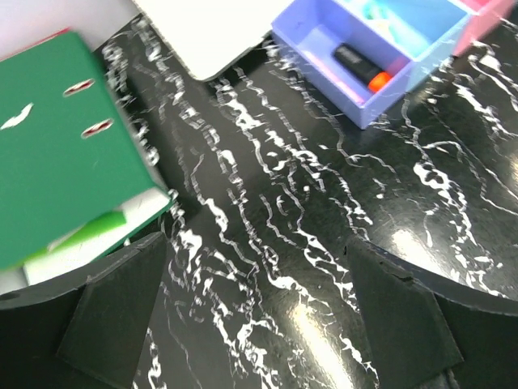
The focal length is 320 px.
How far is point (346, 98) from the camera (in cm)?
36.2
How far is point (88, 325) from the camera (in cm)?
8.2
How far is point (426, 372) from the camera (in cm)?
7.9
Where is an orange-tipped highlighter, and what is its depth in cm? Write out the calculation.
Position in the image: (360, 66)
Opposite edges: (353, 75), (367, 59)
Size in the image = sqrt((367 - 353)**2 + (75 - 59)**2) = 21 px
Real size ~ 2.6 cm
Distance from the camera = focal length * real size / size in the image = 320 * 2.6 / 21 = 39.6 cm
